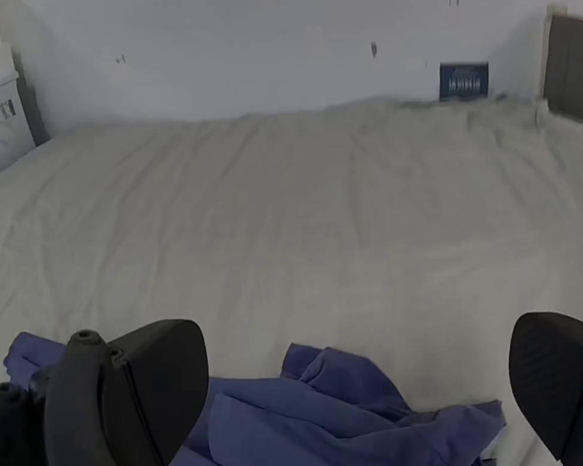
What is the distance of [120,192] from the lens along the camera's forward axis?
761mm

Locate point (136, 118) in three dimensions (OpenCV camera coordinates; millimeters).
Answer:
(-665, -438, 1299)

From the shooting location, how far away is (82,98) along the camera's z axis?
1295mm

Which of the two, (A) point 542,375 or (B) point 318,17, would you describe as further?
(B) point 318,17

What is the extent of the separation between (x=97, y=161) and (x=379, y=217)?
0.872m

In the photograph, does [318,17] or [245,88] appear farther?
[245,88]

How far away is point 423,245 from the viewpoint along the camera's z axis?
468 millimetres

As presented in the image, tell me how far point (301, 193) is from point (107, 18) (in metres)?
1.140

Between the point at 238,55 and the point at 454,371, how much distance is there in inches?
44.15

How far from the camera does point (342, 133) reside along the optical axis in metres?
0.841

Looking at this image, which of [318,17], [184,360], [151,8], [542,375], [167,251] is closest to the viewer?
[542,375]

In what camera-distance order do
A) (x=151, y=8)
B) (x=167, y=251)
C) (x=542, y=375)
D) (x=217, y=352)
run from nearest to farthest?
1. (x=542, y=375)
2. (x=217, y=352)
3. (x=167, y=251)
4. (x=151, y=8)

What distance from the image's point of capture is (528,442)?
236mm

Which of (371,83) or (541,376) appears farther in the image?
(371,83)

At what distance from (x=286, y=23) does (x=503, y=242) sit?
3.103 ft

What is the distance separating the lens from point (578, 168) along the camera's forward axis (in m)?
0.496

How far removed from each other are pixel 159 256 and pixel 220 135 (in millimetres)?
517

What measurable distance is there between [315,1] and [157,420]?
1.136m

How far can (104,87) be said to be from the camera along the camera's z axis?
1240mm

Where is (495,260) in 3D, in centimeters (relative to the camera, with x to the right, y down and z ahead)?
(27.3, 4.9, 41.0)

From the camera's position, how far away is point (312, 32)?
0.973m

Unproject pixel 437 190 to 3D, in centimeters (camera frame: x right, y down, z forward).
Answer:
(25.6, -7.1, 56.1)

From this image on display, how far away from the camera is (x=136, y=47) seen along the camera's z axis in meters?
1.113
